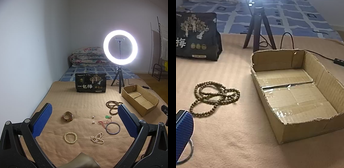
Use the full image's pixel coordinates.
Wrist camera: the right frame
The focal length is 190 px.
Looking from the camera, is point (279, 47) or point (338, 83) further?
point (279, 47)

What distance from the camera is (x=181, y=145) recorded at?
0.094m

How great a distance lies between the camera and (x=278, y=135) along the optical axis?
33.5 centimetres

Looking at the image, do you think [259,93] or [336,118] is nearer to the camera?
[336,118]

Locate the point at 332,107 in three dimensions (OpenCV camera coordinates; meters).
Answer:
(0.167, 0.059, 0.414)

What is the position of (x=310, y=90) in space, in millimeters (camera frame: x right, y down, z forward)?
(130, 19, 471)

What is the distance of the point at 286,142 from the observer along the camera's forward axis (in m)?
0.345

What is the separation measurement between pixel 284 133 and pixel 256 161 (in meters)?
0.072

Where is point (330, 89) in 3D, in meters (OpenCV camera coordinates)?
(0.170, 0.017, 0.431)

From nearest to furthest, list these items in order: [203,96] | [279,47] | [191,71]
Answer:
[203,96]
[191,71]
[279,47]

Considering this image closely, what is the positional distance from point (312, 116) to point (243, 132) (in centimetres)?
15.1

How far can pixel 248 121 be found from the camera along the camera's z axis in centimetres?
38.8

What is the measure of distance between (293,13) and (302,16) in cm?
7.1

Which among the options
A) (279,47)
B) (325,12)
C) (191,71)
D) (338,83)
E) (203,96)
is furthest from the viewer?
(325,12)

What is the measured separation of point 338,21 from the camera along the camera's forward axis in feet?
5.829

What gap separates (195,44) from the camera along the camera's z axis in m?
0.550

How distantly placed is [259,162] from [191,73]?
1.070 feet

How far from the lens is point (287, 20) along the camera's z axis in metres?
1.000

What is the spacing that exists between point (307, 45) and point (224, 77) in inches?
14.57

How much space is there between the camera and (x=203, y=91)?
0.455 meters

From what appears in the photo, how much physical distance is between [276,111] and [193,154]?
0.637 feet

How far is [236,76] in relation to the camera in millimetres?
517

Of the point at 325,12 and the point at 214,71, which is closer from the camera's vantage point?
the point at 214,71
